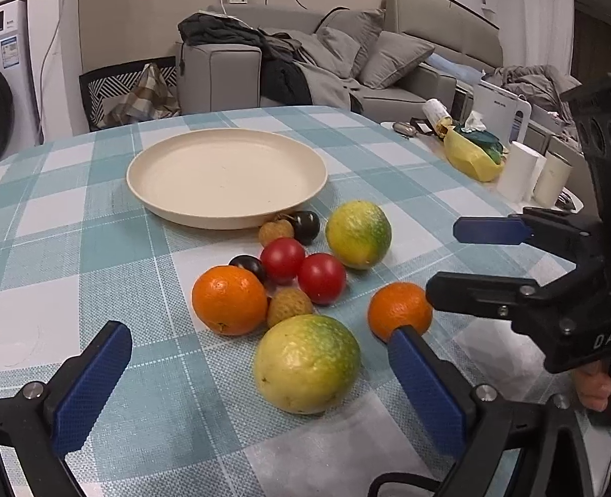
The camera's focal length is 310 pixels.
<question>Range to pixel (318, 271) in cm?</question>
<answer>~23.9 cm</answer>
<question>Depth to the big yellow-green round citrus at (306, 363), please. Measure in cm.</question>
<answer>~15.1 cm</answer>
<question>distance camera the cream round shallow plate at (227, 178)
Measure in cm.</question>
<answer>~38.2 cm</answer>
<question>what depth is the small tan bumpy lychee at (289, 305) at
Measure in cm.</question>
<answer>~20.9 cm</answer>
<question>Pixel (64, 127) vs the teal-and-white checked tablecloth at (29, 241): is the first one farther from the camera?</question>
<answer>yes</answer>
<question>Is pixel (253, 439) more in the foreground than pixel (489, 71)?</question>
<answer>yes</answer>
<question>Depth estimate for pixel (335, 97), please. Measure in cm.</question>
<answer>~136.2 cm</answer>
